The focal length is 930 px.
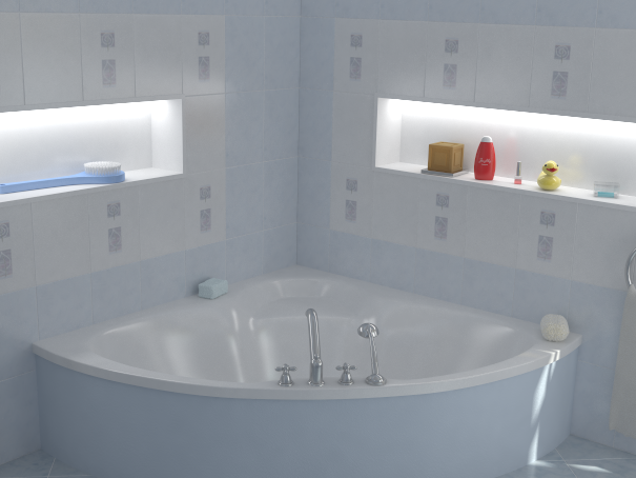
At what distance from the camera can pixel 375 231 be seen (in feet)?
14.4

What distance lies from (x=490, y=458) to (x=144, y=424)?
4.24 feet

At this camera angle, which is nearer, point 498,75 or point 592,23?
point 592,23

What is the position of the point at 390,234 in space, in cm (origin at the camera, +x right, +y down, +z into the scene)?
(34, -2, 433)

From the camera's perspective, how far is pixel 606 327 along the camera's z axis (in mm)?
3723

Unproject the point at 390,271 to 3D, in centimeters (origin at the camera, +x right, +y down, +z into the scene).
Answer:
(34, 15, 437)

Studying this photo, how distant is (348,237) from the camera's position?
449cm

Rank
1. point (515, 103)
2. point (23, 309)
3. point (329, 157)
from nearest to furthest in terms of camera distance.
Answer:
point (23, 309) → point (515, 103) → point (329, 157)

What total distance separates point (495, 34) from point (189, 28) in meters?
1.27

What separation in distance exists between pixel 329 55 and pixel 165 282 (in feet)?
4.29

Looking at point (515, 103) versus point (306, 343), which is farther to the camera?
point (306, 343)

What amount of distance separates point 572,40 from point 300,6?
4.55 feet

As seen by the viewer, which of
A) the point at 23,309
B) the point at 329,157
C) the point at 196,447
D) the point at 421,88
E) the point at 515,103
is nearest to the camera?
the point at 196,447

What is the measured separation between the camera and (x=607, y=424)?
12.4 feet

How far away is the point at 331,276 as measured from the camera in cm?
455

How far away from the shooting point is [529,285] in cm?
391

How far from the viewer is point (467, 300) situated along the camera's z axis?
412cm

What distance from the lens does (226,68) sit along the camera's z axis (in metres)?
4.13

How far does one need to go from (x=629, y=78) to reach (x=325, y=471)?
184cm

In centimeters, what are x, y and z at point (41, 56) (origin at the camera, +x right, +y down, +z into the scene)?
(-100, -66, 340)

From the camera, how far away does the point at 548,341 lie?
12.2ft

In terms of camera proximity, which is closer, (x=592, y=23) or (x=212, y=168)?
(x=592, y=23)

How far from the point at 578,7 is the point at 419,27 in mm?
727
